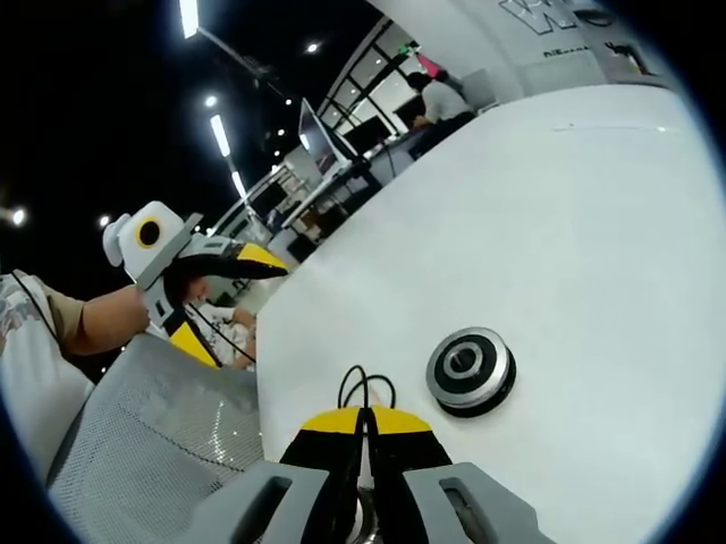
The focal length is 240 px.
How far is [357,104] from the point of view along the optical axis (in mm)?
2995

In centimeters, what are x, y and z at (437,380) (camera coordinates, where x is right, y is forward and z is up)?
(3.4, 10.5, -4.5)

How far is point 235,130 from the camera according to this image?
95.07 inches

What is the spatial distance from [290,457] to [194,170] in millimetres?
3755

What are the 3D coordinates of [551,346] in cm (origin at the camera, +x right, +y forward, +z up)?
(9.2, 9.0, -2.9)

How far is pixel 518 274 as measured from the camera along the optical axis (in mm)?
135

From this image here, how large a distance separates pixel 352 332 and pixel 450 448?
14.1cm

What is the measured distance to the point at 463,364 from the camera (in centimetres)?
10.1

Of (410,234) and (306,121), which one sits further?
(306,121)

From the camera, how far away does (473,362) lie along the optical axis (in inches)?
3.84

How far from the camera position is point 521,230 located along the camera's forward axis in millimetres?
160

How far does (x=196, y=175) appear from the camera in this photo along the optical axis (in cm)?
255.2

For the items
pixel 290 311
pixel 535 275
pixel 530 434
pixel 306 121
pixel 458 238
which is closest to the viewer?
pixel 530 434

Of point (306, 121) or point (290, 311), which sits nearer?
point (290, 311)

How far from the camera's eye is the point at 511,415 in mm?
82

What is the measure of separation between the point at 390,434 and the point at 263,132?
96.8 centimetres

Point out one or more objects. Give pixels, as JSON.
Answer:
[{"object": "ring", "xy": [483, 385]}]

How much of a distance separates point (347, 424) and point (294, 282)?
43.1cm
